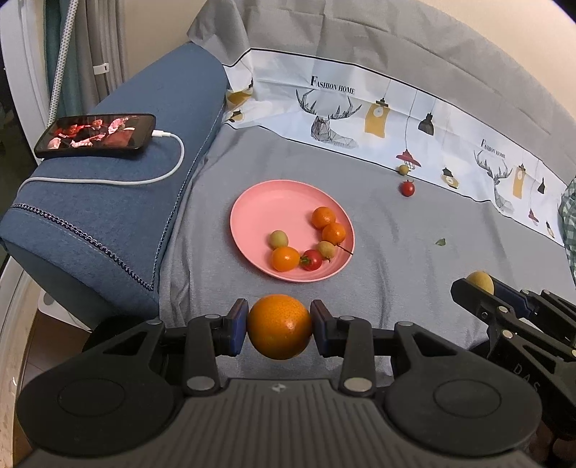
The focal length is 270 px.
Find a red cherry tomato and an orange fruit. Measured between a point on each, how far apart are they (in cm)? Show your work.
Red cherry tomato: at (310, 260), depth ≈ 38.5 cm
Orange fruit: at (279, 324), depth ≈ 11.8 cm
Gap in the image plane ≈ 4.4 cm
Depth gap = 38.5 - 11.8 = 26.7 cm
Total distance = sqrt(gap in the image plane^2 + depth gap^2) = sqrt(4.4^2 + 26.7^2) = 27.1 cm
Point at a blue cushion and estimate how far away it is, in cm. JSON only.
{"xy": [107, 236], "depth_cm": 22.4}
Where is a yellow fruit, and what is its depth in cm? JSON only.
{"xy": [481, 278], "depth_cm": 15.4}
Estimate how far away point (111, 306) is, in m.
0.232
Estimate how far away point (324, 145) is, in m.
0.612
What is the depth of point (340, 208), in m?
0.459
